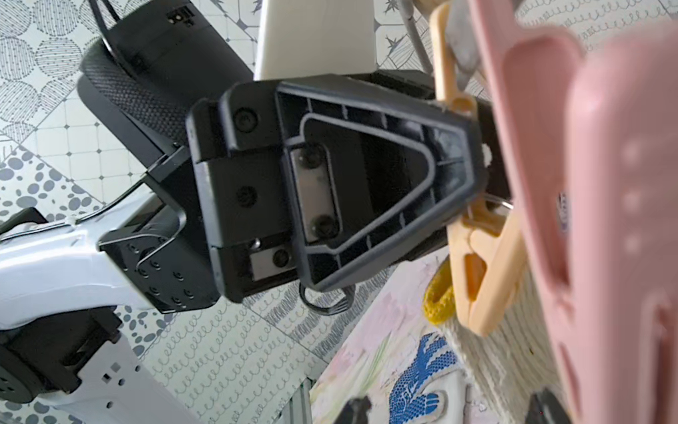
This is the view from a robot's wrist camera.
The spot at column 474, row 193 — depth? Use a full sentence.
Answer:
The spot at column 474, row 193 sits 9.8 centimetres from the camera.
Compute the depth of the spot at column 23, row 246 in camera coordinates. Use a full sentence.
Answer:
The spot at column 23, row 246 is at a depth of 35.5 centimetres.
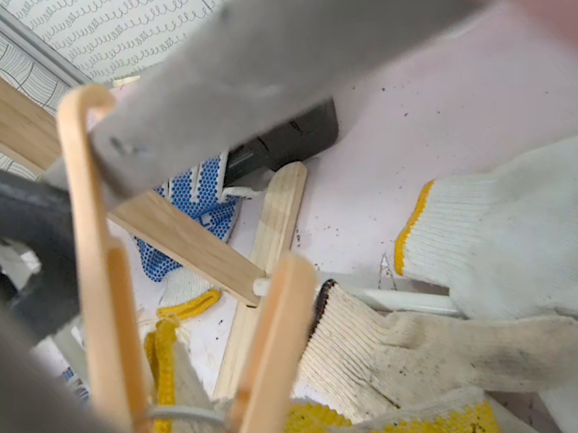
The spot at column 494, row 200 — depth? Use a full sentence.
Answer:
The spot at column 494, row 200 sits 31.8 centimetres from the camera.
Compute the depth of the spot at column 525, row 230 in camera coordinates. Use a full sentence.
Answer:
The spot at column 525, row 230 is at a depth of 29.6 centimetres.
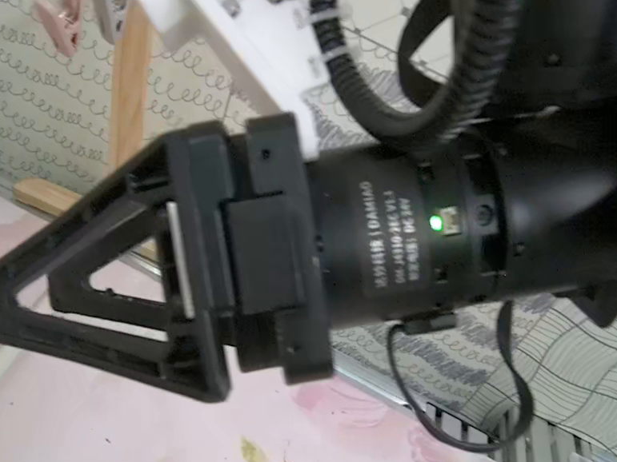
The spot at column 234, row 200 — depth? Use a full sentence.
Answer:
The spot at column 234, row 200 sits 13.5 centimetres from the camera.
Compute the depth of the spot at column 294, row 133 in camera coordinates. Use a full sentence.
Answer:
The spot at column 294, row 133 is at a depth of 13.6 centimetres.
